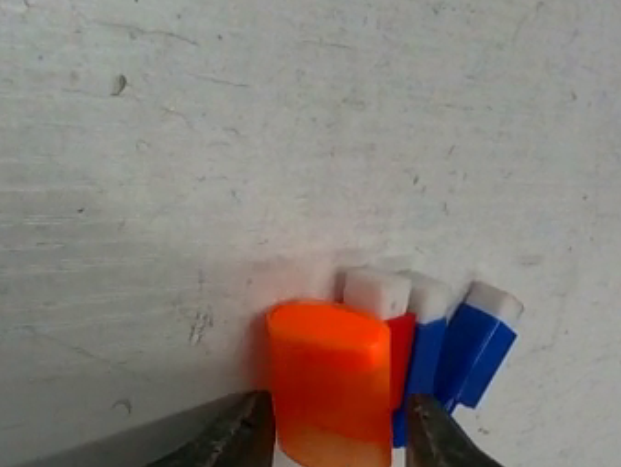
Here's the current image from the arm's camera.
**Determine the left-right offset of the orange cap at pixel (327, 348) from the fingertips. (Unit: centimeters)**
Left by 0.1 cm

